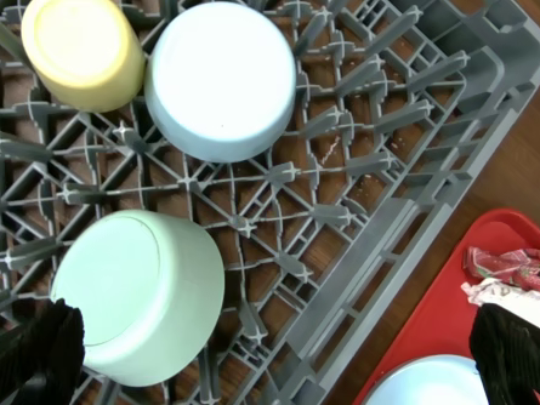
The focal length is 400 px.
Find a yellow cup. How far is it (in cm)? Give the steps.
Location: (80, 43)
Edge pixels: (37, 71), (129, 25)
Size in the image = sqrt((129 - 37)^2 + (71 - 25)^2) = 103 px
Real size: about 5.7 cm
Distance from the camera = focal length * real size / size in the image = 400 * 5.7 / 103 = 22.1 cm
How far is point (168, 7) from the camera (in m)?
0.32
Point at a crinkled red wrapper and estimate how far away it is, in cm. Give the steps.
Location: (532, 269)
Edge pixels: (520, 287), (526, 248)
Size in the image = sqrt((526 - 520)^2 + (287 - 248)^2) = 39 px
Real size: about 4.0 cm
Distance from the camera = focal length * real size / size in the image = 400 * 4.0 / 39 = 41.0 cm
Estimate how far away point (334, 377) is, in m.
0.27
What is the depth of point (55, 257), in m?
0.32
